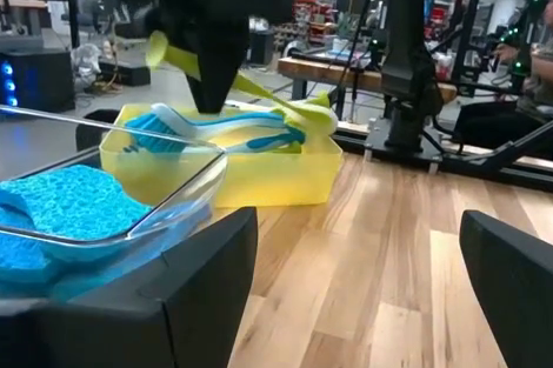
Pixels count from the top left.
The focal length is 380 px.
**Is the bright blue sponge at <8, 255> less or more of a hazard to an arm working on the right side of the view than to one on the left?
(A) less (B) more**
A

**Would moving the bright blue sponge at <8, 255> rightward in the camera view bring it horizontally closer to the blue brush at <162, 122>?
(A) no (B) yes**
B

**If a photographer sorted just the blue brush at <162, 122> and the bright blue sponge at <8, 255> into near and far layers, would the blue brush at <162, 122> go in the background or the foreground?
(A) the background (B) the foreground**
A

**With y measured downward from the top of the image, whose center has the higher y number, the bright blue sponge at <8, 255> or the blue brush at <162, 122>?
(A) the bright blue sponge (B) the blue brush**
A

